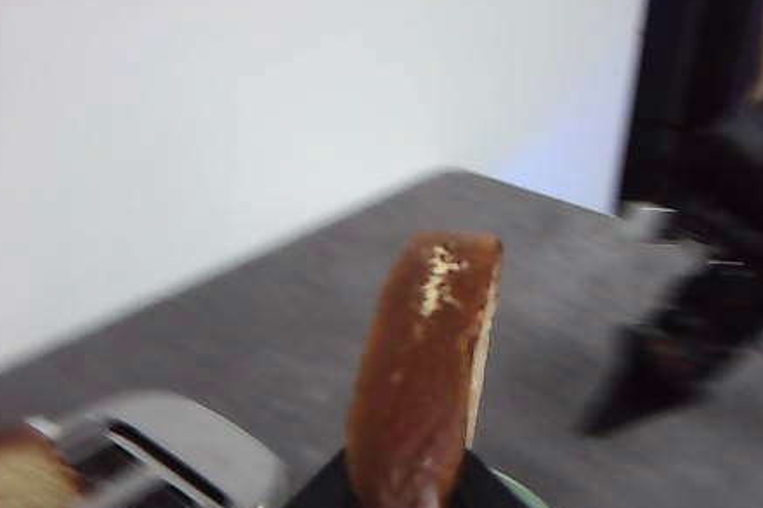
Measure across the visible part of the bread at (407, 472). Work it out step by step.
Physical size ≈ 1.4 cm
Endpoints: (348, 464), (456, 479)
Apparent size = √((456 − 348)² + (479 − 464)²) = 109 px
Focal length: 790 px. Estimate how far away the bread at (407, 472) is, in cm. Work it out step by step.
Depth = focal length × physical size ÷ apparent size = 790 × 1.4 ÷ 109 = 10.1 cm
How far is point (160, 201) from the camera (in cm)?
89.9
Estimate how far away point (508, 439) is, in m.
0.72
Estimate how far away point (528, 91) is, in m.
1.38
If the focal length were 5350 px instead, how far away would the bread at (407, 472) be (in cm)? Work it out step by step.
Depth = focal length × physical size ÷ apparent size = 5350 × 1.4 ÷ 109 = 68.7 cm
